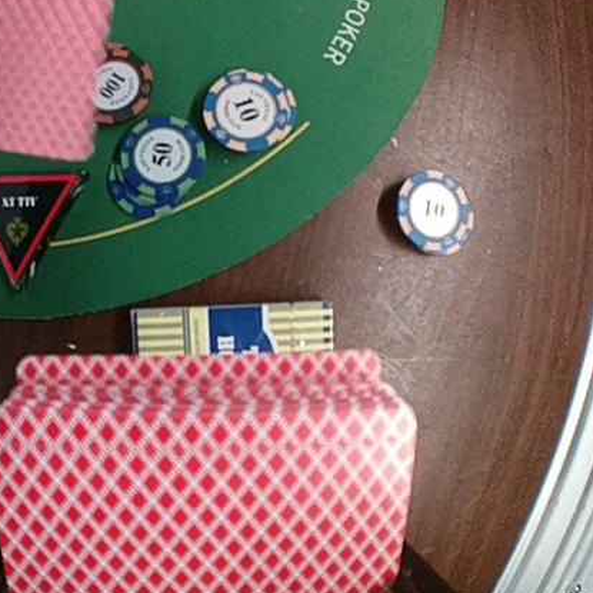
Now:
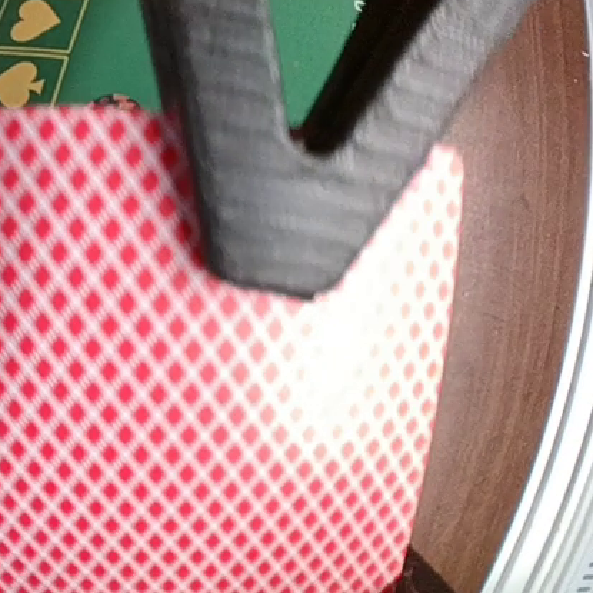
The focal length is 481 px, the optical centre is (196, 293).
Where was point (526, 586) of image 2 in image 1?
[550, 567]
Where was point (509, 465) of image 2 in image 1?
[534, 436]
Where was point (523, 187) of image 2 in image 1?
[546, 139]
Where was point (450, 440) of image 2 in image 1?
[472, 409]
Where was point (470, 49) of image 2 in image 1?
moved
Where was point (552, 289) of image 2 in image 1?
[578, 248]
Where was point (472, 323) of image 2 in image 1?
[494, 282]
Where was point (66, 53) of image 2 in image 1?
hidden
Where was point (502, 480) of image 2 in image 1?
[527, 453]
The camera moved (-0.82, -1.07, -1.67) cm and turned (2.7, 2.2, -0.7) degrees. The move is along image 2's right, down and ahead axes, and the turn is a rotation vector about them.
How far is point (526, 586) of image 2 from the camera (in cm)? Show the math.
Match in image 1: (550, 567)
Lens distortion: too large to triangulate
Estimated depth ≈ 24.3 cm
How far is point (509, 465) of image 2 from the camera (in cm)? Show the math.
Match in image 1: (534, 436)
Lens distortion: too large to triangulate
Estimated depth ≈ 24.6 cm
